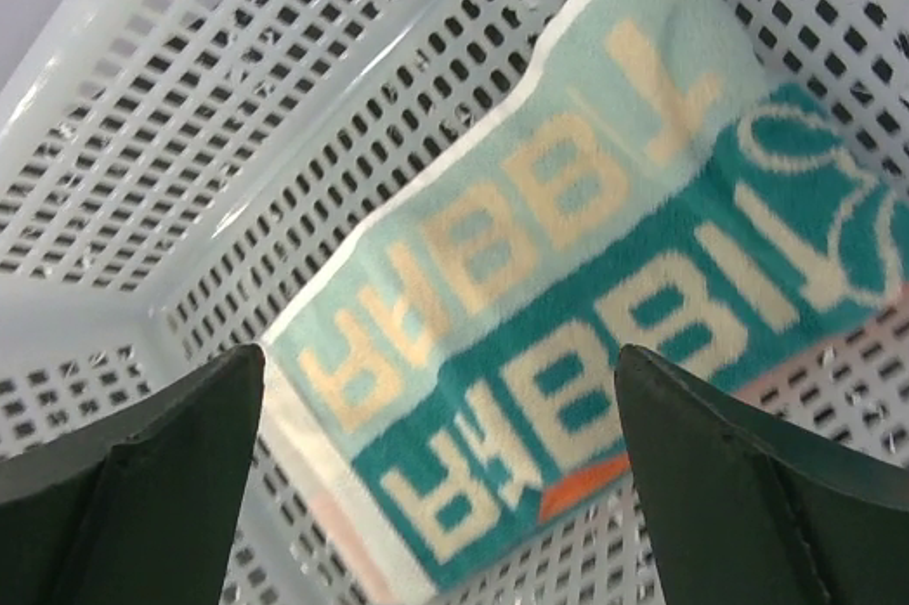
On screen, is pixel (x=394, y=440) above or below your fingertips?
below
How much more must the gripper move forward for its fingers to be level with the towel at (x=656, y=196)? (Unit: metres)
0.080m
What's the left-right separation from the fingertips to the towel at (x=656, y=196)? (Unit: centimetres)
right: 7.1cm
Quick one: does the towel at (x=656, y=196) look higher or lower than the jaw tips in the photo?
higher
